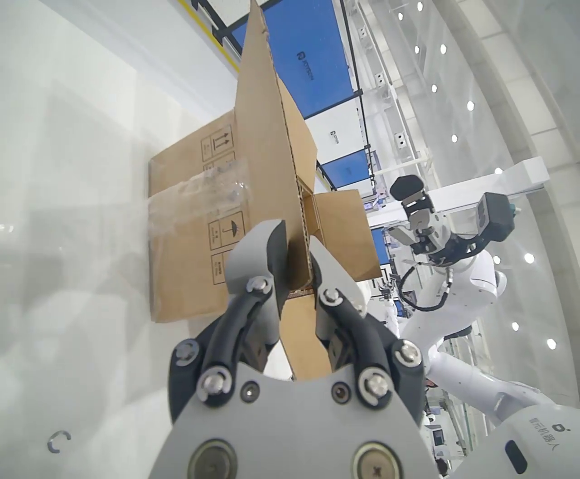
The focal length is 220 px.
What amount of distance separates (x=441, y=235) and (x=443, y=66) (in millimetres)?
6950

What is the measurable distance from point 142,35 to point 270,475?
1.81 m

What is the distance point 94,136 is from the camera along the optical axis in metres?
0.25

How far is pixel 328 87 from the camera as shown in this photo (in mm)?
2549

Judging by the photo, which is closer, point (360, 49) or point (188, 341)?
point (188, 341)

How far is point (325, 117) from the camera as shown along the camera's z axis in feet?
9.77

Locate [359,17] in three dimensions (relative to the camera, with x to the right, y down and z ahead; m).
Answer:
(1.575, -5.523, 5.004)

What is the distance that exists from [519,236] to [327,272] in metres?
6.43

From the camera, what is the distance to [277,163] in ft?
0.49

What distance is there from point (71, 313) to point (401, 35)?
809.0 cm

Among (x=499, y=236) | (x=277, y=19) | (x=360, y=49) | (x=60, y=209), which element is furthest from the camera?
(x=360, y=49)

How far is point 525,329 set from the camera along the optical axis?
443.3 cm

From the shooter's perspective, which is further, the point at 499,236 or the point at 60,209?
the point at 499,236

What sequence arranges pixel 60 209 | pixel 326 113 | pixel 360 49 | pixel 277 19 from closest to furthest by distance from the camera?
pixel 60 209, pixel 277 19, pixel 326 113, pixel 360 49

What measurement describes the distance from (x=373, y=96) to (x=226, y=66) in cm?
459.6

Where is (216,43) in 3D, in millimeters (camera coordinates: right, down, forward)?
(-691, -1718, 1802)

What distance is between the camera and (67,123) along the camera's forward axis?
0.23 meters

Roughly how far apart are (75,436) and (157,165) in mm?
315

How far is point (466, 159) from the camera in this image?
504.6cm

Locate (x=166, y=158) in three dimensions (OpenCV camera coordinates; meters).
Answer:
(-0.180, -0.114, 0.296)

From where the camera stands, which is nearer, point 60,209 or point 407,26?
point 60,209

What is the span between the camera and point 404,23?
5201mm

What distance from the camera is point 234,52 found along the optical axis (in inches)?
79.09
